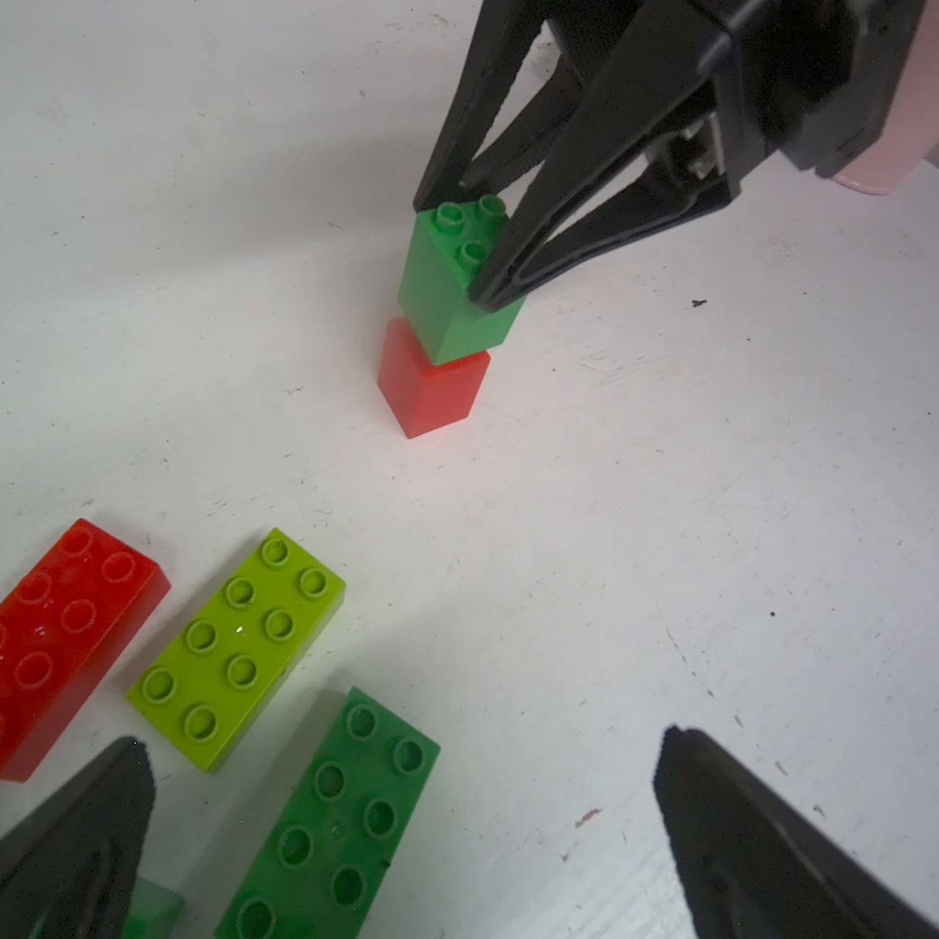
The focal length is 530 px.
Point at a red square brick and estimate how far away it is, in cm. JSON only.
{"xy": [430, 383], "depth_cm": 20.4}
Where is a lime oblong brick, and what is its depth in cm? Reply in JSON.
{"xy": [239, 645], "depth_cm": 16.2}
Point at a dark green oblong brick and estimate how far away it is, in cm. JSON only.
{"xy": [337, 820], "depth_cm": 14.4}
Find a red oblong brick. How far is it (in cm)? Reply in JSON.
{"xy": [37, 652], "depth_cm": 14.7}
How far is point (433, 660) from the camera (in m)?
0.19
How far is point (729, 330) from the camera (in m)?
0.31
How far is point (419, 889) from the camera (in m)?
0.16
